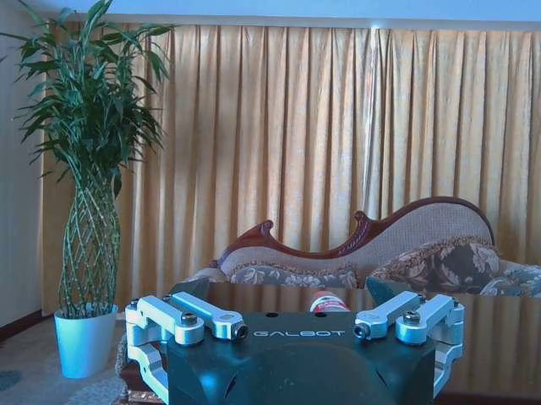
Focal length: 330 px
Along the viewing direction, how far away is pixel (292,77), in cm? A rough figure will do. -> Approx. 251 centimetres.
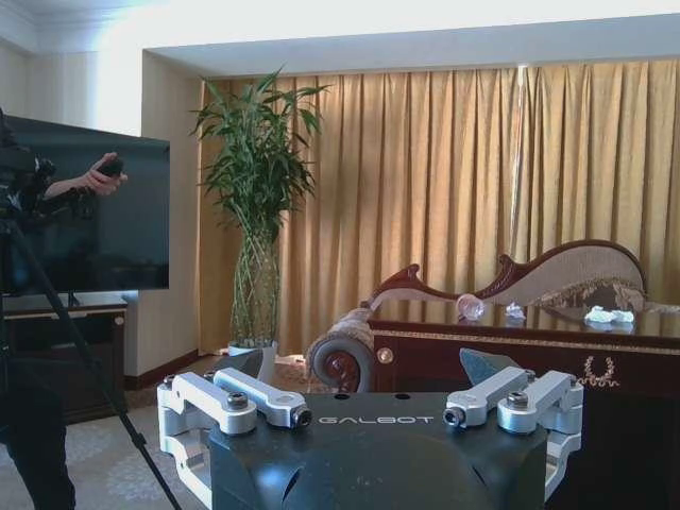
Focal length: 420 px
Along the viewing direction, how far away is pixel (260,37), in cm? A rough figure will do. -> Approx. 251 centimetres.
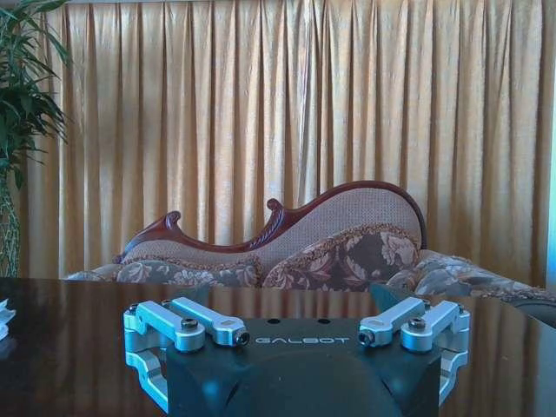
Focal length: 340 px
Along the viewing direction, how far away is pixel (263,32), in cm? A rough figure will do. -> Approx. 232 centimetres.
